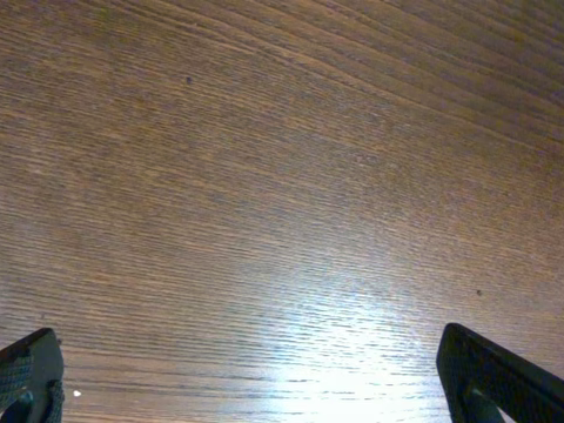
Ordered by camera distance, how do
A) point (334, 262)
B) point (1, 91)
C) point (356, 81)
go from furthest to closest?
point (334, 262)
point (356, 81)
point (1, 91)

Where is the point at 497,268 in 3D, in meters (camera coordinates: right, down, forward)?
(0.117, 0.031, 0.216)

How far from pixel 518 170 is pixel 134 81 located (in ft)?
0.62

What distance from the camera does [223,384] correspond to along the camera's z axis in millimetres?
190

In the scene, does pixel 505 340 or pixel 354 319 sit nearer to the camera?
pixel 354 319

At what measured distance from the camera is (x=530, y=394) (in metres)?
0.07

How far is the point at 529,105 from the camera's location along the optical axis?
19.3 centimetres

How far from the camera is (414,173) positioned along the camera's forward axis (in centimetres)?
18.6

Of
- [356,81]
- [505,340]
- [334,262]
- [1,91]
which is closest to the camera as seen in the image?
[1,91]

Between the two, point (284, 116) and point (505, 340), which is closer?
point (284, 116)

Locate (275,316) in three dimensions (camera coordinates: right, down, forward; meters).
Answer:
(-0.004, 0.052, 0.187)

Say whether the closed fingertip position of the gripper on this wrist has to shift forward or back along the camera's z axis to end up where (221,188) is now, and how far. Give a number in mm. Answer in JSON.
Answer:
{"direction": "forward", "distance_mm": 68}

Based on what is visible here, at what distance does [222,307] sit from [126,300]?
4.4cm

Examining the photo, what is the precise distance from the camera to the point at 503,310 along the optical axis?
0.738 ft

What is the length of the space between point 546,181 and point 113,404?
247mm

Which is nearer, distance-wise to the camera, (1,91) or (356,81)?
(1,91)

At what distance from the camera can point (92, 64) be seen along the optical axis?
5.43 inches

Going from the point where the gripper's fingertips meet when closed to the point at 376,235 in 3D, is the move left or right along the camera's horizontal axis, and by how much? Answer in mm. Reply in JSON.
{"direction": "right", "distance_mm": 54}

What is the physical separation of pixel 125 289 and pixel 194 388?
63mm

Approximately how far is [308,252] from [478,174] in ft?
0.31

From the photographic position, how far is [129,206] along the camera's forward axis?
15.5 cm

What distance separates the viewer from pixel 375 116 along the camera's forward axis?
0.17m

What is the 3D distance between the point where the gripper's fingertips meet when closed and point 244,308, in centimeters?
8.8

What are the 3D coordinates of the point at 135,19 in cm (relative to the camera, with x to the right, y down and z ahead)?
(-5.5, -7.2, 13.8)

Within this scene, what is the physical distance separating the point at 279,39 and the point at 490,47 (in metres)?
0.10

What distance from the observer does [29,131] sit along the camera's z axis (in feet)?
0.45

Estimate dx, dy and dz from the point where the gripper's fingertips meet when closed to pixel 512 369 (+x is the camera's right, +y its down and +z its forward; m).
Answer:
(0.052, -0.004, -0.019)
